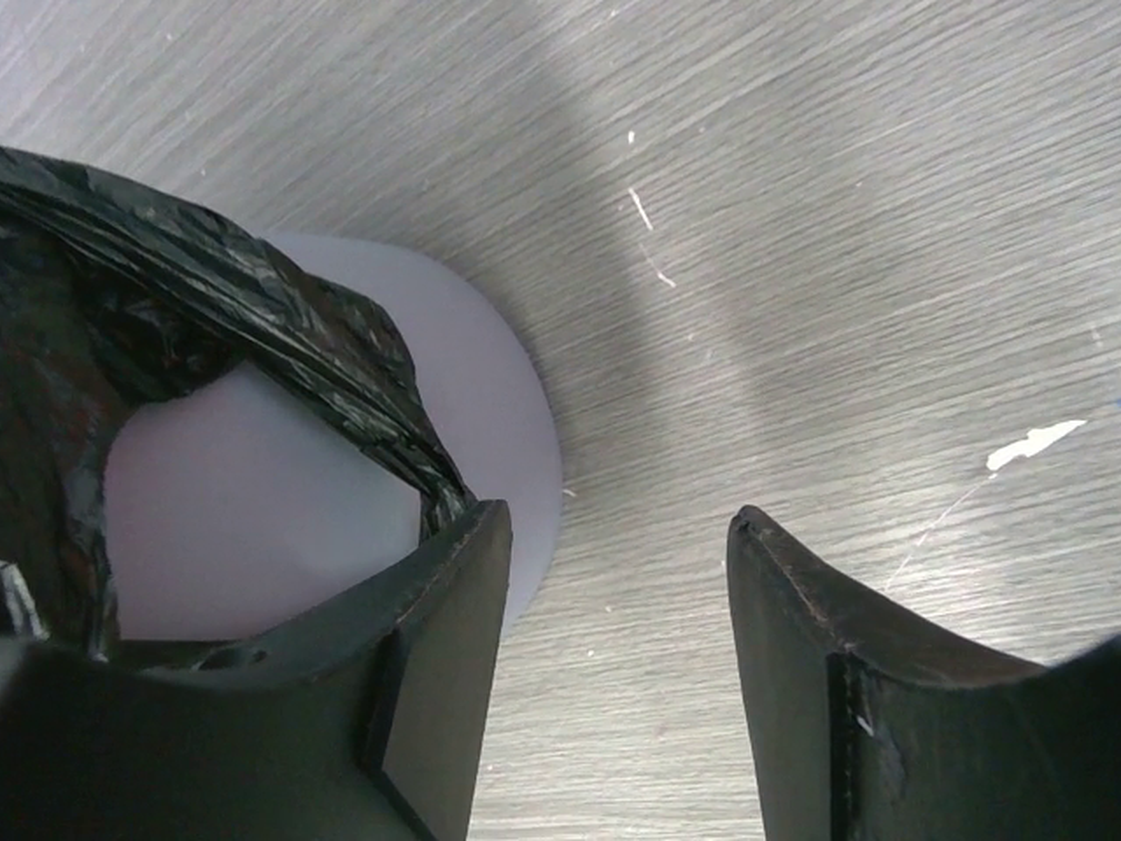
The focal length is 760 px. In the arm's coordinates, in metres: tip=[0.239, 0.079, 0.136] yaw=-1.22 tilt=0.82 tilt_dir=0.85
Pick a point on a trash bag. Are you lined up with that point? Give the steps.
Trash bag: at (88, 293)
Where the gripper would land if lowered straight down: (789, 422)
Offset right in the image ≈ -0.103 m
Offset up in the image ≈ 0.044 m
Image right, in the arm's axes = (cos(yaw), sin(yaw)) = (cos(-1.22), sin(-1.22)) = (0.344, -0.939)
Image up, in the arm's axes = (-sin(yaw), cos(yaw)) = (0.939, 0.344)
Move = offset right × image right + offset up × image up = -0.103 × (0.344, -0.939) + 0.044 × (0.939, 0.344) = (0.006, 0.112) m
New position = tip + move = (0.239, 0.079) + (0.006, 0.112) = (0.245, 0.191) m
Distance to move = √(0.006² + 0.112²) = 0.112 m
Lined up (within 0.02 m)? 0.112 ≥ 0.02, so no
